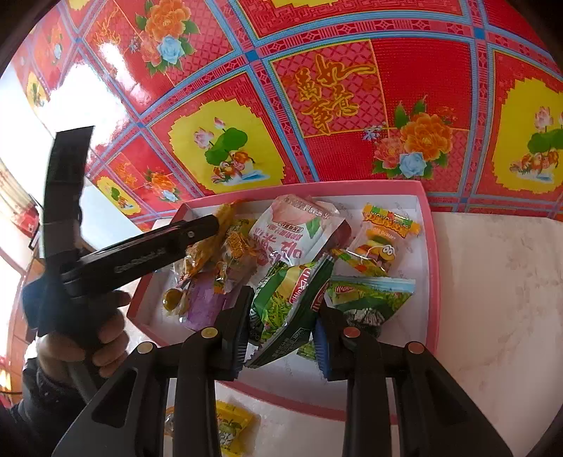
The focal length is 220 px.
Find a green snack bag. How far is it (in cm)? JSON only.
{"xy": [288, 298], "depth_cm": 8.8}
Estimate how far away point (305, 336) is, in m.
0.09
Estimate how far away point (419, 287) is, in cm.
13.1
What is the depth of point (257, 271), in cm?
17.8
